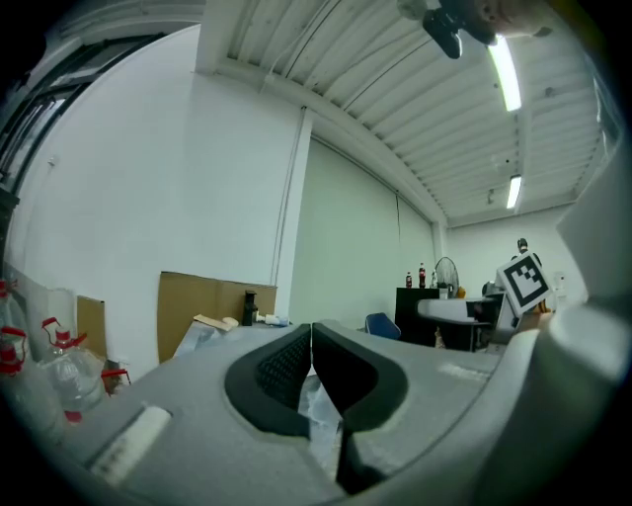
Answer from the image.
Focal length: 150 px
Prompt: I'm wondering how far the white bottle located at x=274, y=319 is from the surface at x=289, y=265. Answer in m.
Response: ~0.323 metres

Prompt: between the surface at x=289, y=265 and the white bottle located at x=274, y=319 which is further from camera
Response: The surface at x=289, y=265

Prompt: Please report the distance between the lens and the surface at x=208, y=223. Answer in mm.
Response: ~691 millimetres

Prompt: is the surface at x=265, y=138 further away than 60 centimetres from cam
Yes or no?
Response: Yes

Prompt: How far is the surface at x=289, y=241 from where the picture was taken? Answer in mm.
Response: ~903 millimetres

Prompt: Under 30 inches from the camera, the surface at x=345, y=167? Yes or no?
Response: No

